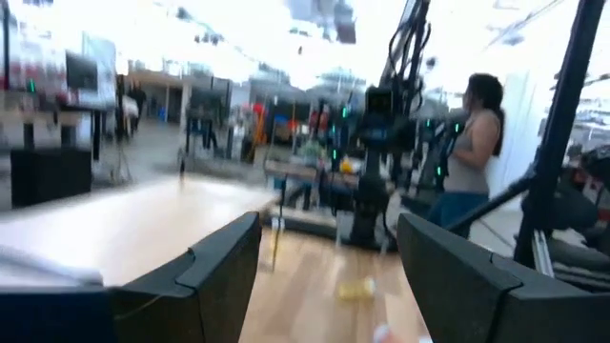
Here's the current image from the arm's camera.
**What's the depth of point x=315, y=88 in this frame? Answer in a sentence.**
From where the picture was taken, point x=315, y=88 is about 4.44 m away.

**Distance of point x=154, y=16 from the lens? Answer in a sentence.**
The camera is separated from point x=154, y=16 by 4.38 m.

**Estimate the distance from the camera to point x=174, y=109. Answer in a sentence.**
The z-distance from the camera to point x=174, y=109 is 4.67 m.

**i need the depth for point x=156, y=26
Answer in a sentence.**
Measured from the camera, point x=156, y=26 is 4.41 m away.

**Please tell me the depth of point x=178, y=114 as seen from the camera. Answer in a sentence.**
The range from the camera to point x=178, y=114 is 4.68 m.

**How far is point x=227, y=52 from where the picture was taken? Answer in a sentence.**
Along the camera's viewing axis, point x=227, y=52 is 4.50 m out.

